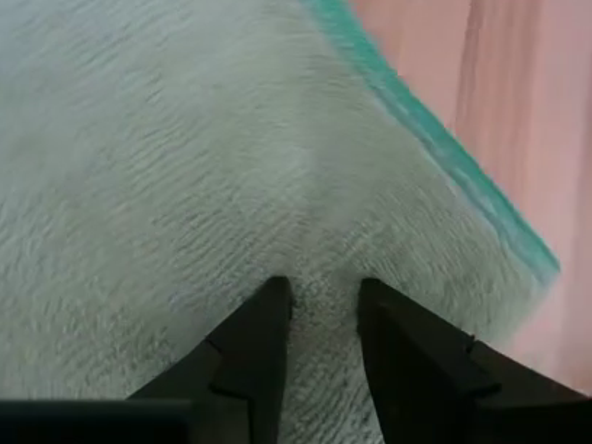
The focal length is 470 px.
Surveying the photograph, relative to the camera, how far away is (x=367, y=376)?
0.095 m

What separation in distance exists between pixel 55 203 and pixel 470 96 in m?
0.089

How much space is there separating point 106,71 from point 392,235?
0.065 m

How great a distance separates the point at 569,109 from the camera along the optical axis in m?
0.114

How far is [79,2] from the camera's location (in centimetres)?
8.5

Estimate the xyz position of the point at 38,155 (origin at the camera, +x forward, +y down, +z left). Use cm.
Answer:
(8.1, -1.2, 4.6)

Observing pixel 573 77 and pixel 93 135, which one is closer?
pixel 93 135

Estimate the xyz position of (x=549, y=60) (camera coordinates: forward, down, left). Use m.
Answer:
(0.114, -0.038, -0.060)

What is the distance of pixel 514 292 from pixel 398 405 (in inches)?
1.68

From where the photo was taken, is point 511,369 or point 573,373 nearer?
point 511,369

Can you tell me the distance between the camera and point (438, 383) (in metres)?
0.066

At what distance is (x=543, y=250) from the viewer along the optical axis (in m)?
0.108

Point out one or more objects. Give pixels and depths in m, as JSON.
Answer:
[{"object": "cloth", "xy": [322, 301], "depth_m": 0.094}]

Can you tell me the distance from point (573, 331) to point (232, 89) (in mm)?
93

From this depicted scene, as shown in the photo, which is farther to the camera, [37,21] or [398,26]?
[398,26]

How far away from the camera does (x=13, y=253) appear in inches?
3.09

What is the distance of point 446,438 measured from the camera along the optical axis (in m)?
0.064

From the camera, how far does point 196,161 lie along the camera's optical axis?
8.9 cm
